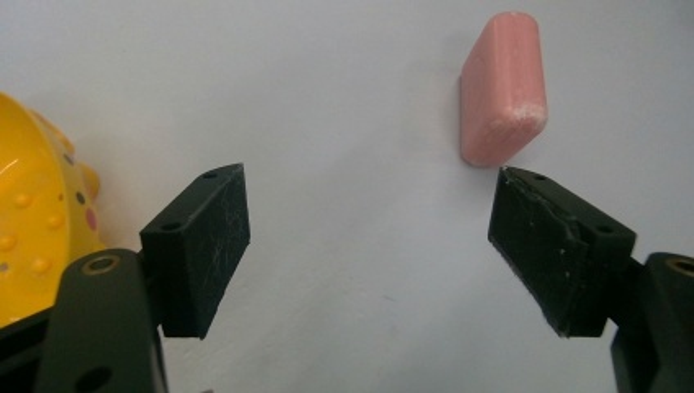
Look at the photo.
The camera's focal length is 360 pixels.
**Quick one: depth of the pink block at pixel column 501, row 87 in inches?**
7.3 inches, roughly.

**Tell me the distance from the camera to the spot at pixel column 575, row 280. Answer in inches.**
2.9 inches from the camera.

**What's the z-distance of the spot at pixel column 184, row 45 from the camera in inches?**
About 9.6 inches.

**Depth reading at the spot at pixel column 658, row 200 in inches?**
Approximately 8.8 inches.

